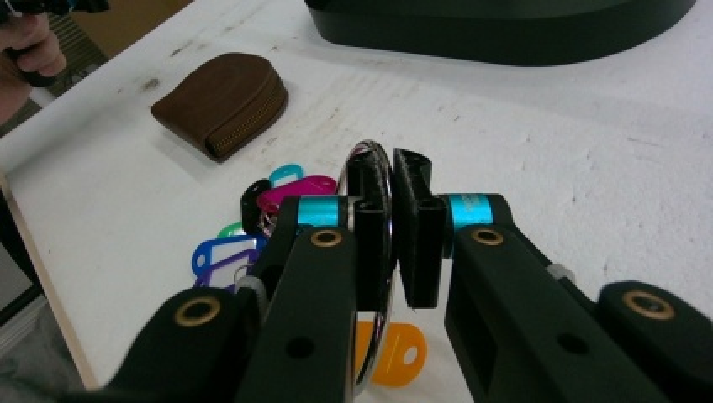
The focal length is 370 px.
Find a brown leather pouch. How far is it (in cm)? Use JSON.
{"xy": [226, 103], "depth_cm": 25.8}
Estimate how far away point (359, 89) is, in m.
0.26
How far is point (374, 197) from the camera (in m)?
0.09
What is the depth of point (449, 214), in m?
0.09
